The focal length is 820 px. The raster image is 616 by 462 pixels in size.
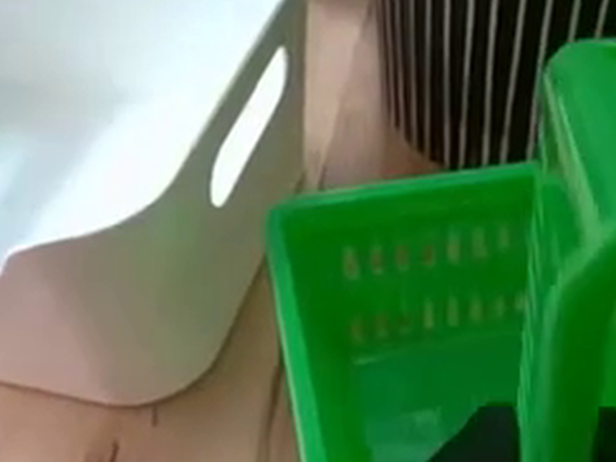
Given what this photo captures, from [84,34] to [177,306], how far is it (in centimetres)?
14.7

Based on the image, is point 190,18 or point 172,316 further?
point 190,18

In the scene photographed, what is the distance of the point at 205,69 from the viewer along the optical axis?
0.320 m

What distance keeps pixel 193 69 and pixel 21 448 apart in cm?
14.7

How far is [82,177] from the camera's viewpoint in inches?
12.77

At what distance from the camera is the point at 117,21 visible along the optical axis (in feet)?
1.060

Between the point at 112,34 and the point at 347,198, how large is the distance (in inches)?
5.94

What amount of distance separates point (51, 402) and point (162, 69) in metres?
0.133

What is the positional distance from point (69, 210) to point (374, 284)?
139 millimetres

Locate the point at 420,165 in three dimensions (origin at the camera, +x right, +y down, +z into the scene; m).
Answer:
(0.044, -0.025, 0.314)

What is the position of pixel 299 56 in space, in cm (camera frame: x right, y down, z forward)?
(-0.1, -5.4, 26.8)

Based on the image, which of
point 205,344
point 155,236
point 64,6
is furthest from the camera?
point 64,6

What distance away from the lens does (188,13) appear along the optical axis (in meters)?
0.310

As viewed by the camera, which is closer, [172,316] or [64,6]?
[172,316]

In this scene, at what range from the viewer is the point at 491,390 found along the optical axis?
218mm

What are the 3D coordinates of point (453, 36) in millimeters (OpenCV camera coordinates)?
(47, -63, 266)

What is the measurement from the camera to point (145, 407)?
9.93 inches

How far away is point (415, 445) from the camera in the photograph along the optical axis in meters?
0.211

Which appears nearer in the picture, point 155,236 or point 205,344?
point 155,236

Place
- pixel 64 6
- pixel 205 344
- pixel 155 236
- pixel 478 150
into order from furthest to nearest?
1. pixel 64 6
2. pixel 478 150
3. pixel 205 344
4. pixel 155 236

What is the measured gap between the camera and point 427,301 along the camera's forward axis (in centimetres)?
22.3

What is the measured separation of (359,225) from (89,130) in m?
0.166

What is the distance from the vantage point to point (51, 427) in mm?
251
